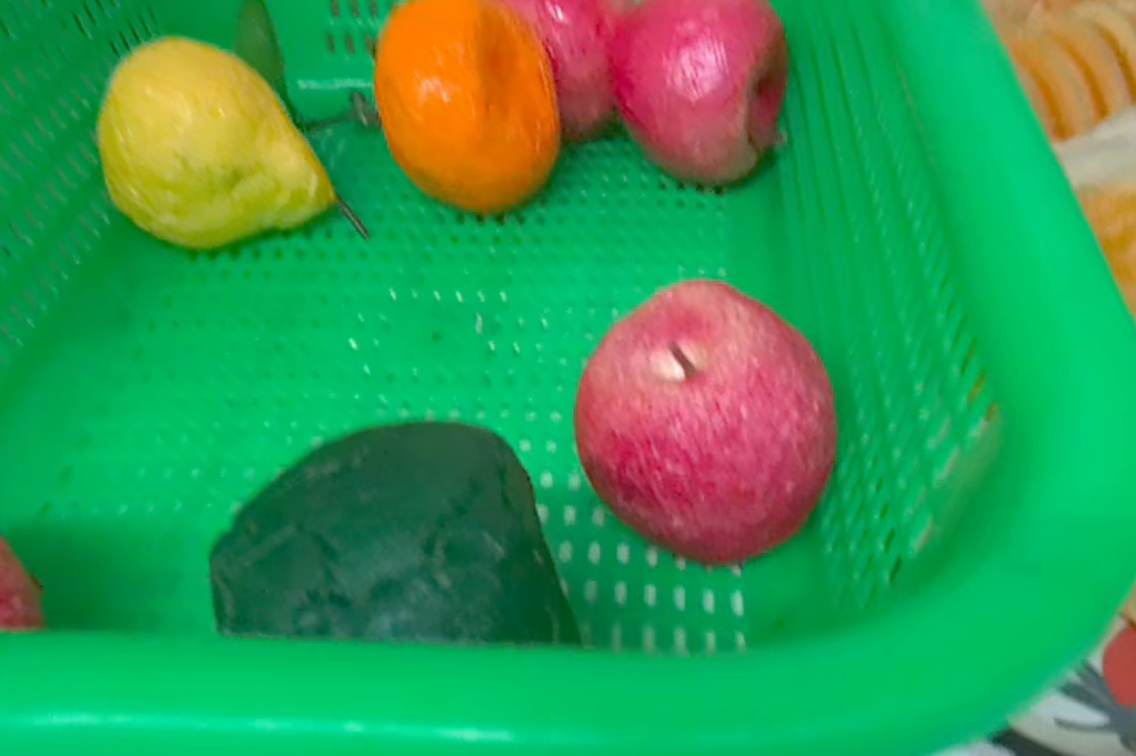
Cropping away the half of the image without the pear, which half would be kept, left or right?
Left.
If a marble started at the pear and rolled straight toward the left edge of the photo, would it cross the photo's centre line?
No.
